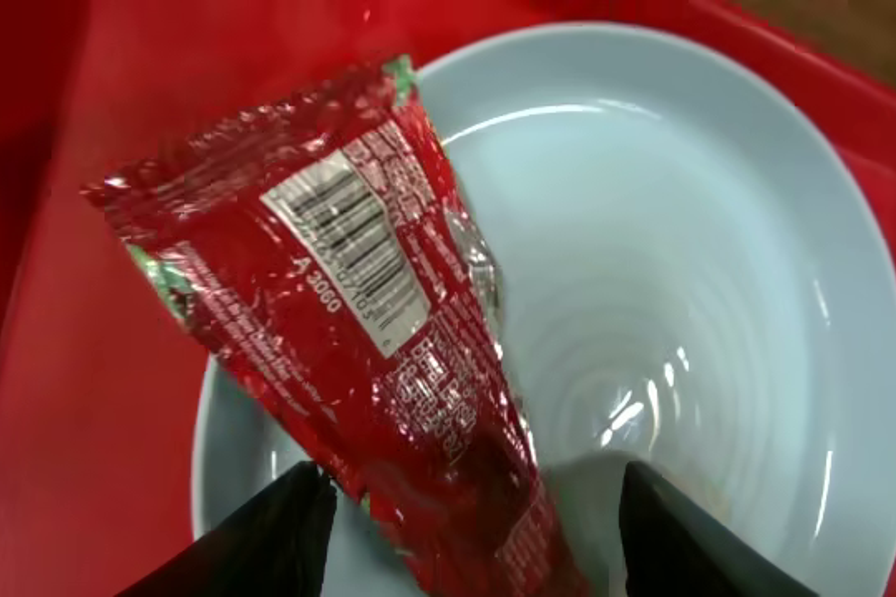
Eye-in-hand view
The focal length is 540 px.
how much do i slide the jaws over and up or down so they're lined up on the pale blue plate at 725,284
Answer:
Move the gripper 7.2 centimeters right and 0.8 centimeters up.
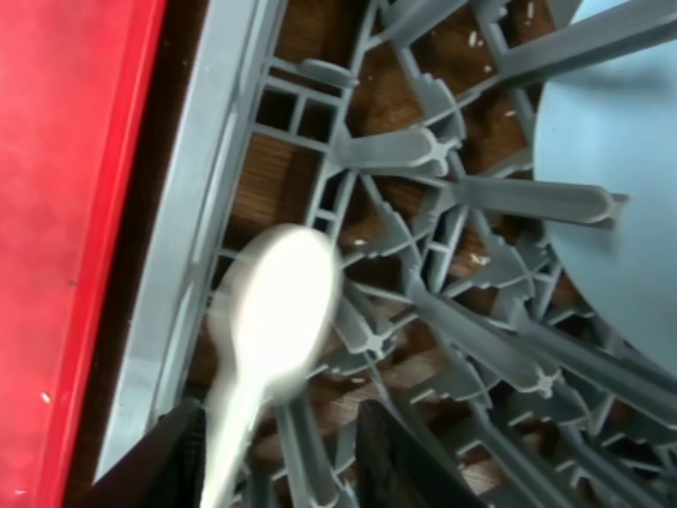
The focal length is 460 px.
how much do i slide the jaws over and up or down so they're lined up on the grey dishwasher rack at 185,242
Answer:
Move the gripper 2.2 centimeters left and 2.9 centimeters up.
